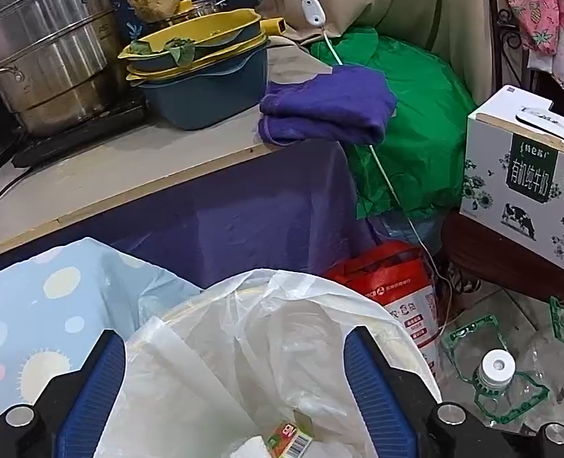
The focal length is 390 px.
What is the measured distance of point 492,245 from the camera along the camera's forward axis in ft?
2.243

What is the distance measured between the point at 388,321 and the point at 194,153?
0.359m

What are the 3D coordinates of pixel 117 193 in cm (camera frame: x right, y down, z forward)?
(-21.2, -4.7, 48.1)

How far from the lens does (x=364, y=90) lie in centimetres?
50.3

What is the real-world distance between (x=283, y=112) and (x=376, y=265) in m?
0.457

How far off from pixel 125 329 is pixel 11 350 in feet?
0.446

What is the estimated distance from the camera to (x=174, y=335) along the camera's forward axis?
0.313 m

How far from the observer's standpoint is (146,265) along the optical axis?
51.3 cm

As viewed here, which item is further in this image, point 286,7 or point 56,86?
point 286,7

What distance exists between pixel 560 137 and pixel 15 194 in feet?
3.001

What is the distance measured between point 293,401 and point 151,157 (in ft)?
1.252

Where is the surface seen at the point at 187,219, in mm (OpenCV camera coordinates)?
(-155, -16, 637)

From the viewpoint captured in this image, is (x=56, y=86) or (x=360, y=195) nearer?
(x=56, y=86)

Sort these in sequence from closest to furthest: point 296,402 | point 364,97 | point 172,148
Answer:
point 296,402
point 364,97
point 172,148

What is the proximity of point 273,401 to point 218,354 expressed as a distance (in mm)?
102

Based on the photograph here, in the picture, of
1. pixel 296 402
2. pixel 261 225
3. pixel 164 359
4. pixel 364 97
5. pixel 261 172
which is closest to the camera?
pixel 164 359

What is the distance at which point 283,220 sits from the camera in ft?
2.299

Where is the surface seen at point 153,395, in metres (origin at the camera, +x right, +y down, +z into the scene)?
(-0.108, 0.144, 0.306)

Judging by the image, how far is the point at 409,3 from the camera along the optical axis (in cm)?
84.9

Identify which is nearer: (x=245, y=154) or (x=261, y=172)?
(x=245, y=154)

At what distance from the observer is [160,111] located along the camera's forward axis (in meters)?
0.572

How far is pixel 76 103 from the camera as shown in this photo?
1.959 ft

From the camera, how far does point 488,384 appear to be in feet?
1.625
